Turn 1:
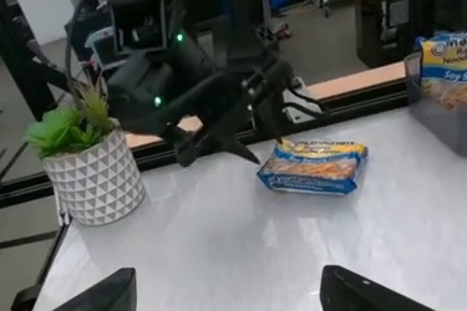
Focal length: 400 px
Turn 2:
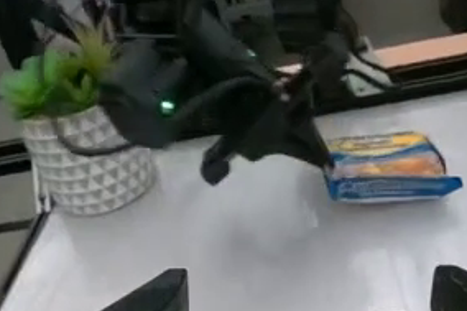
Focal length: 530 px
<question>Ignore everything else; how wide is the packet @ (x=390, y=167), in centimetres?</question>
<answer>around 11.1 centimetres</answer>
